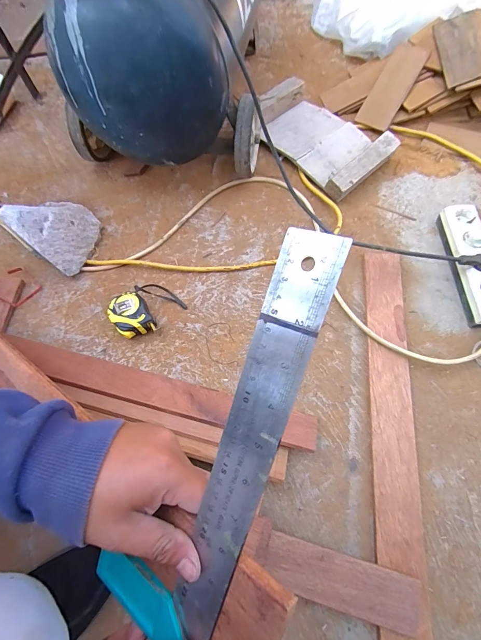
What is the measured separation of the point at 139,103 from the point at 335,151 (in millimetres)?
429

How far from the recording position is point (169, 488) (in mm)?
202

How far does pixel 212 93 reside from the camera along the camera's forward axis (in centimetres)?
53.8

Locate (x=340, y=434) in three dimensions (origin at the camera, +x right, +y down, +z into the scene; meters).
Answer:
(0.160, 0.186, 0.520)

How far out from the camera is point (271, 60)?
944 millimetres

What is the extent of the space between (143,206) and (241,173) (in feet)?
0.738

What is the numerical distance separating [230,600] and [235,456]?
0.092m

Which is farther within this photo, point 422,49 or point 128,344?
point 422,49

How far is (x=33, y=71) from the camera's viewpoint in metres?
0.955

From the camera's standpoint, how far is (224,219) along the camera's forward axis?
27.81 inches

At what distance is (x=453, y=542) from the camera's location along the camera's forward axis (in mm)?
456

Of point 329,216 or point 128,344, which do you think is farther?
point 329,216

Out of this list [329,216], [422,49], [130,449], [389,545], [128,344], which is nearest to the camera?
[130,449]

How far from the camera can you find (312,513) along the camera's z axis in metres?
0.473

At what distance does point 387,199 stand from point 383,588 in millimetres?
696

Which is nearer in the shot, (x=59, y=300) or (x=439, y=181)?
(x=59, y=300)

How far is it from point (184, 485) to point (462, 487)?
49.0 centimetres

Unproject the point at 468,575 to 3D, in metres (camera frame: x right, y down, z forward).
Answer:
(0.317, 0.357, 0.442)

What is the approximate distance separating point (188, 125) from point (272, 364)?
53.0cm

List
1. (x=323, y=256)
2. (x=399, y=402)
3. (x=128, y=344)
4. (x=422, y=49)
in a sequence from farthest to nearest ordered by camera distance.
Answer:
(x=422, y=49)
(x=128, y=344)
(x=399, y=402)
(x=323, y=256)

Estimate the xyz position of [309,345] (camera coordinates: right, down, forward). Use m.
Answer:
(0.036, 0.014, 0.174)

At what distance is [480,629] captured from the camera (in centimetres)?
41.5

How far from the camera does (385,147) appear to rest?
2.371 feet
